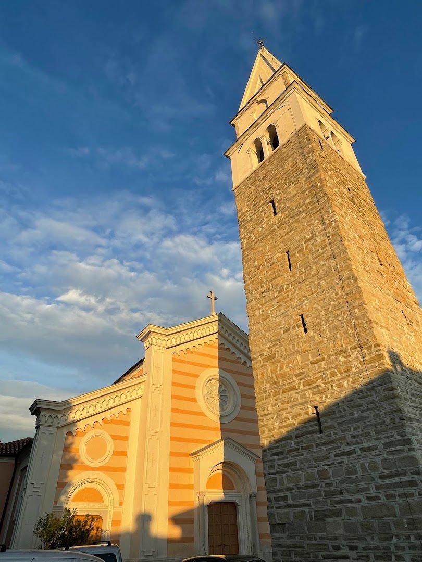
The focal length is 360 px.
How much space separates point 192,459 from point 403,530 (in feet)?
27.7

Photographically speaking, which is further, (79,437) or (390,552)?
(79,437)

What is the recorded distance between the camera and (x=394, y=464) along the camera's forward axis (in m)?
6.60

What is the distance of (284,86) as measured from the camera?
15523 millimetres

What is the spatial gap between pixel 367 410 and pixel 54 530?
847 centimetres

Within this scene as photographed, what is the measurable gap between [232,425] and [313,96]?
14574mm

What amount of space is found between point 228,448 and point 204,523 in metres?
2.54

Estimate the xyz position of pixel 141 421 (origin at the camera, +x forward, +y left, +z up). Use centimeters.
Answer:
(1313, 256, -518)

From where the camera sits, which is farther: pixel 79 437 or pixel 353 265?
pixel 79 437

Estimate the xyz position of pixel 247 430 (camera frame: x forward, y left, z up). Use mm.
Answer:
(15328, -1554, -6408)

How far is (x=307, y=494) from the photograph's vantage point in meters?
7.85

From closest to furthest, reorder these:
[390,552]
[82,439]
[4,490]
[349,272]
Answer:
[390,552], [349,272], [82,439], [4,490]

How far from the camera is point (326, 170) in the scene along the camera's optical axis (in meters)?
11.6

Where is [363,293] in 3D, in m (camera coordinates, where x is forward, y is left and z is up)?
(8.45, -3.62, -0.29)

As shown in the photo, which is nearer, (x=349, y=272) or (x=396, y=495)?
(x=396, y=495)

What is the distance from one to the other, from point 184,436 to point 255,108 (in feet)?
49.3

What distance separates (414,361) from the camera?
868 cm

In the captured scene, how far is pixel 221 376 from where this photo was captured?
15953mm

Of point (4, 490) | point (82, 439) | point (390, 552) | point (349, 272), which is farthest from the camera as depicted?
point (4, 490)

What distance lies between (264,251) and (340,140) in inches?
271

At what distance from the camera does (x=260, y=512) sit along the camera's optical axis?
531 inches

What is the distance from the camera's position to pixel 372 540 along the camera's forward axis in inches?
255

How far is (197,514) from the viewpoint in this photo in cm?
1234
